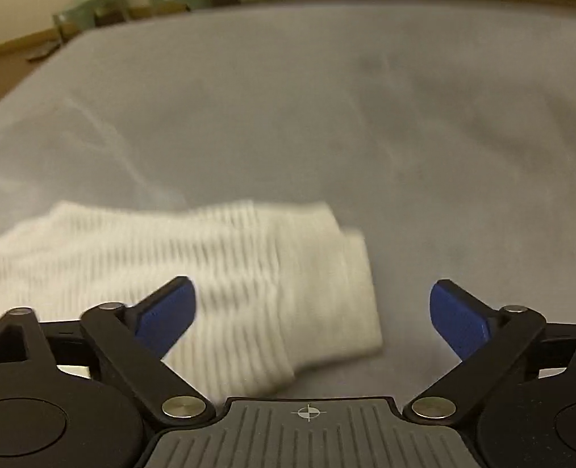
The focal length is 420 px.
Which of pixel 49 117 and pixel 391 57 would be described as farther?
pixel 49 117

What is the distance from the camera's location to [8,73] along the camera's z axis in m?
2.091

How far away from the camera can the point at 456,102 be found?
237 mm

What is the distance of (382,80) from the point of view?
269mm

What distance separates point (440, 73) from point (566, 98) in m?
0.089

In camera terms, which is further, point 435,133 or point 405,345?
point 435,133

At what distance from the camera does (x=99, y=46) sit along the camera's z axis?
47.6 cm

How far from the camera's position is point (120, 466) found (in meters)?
0.049

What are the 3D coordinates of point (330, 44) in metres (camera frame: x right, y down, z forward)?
(0.034, -0.156, 0.323)

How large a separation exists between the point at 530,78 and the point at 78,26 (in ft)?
7.061

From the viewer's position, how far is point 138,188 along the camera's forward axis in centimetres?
24.8

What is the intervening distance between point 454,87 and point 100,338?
252mm

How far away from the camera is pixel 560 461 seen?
0.044m

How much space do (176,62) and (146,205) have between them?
19.8cm

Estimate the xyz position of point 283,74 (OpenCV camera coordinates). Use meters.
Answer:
(-0.005, -0.119, 0.302)

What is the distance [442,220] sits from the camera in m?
0.182

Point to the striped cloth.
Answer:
(164, 274)

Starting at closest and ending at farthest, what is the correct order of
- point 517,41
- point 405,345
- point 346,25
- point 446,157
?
1. point 405,345
2. point 446,157
3. point 517,41
4. point 346,25
